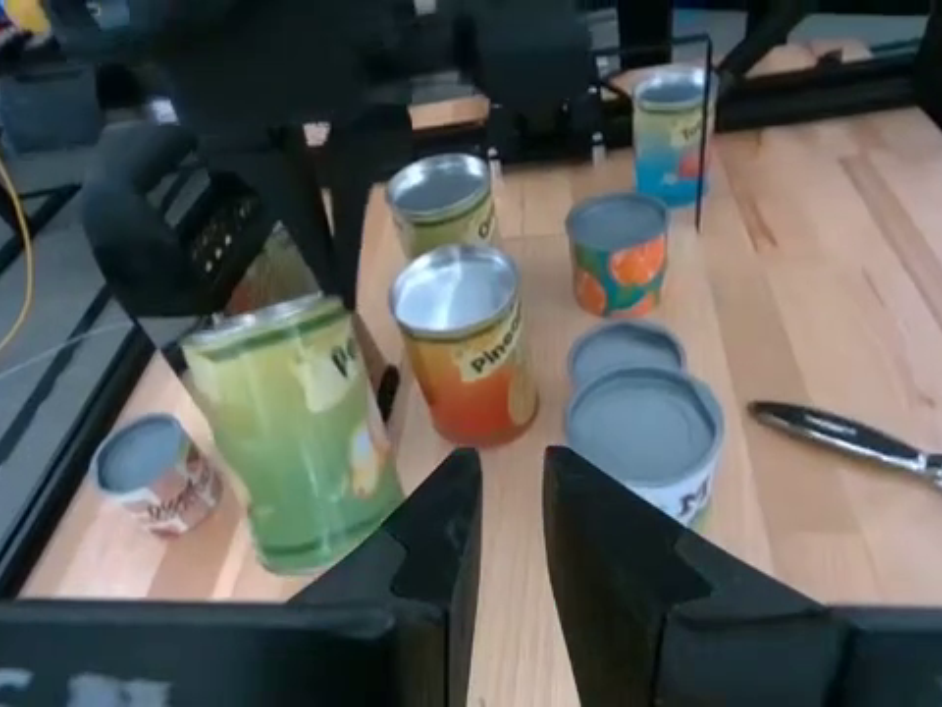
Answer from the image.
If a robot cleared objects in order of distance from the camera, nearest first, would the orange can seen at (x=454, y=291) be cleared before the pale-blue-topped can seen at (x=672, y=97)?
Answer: yes
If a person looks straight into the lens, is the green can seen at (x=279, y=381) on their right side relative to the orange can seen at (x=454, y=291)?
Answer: yes
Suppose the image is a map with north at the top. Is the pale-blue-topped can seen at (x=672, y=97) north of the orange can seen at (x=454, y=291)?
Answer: yes
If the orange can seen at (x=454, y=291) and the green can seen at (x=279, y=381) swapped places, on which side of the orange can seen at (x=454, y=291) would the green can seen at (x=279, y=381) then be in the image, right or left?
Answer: right
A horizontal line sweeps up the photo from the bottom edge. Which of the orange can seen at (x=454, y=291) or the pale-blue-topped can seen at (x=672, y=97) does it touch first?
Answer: the orange can
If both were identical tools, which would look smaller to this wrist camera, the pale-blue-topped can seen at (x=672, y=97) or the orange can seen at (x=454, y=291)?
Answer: the pale-blue-topped can
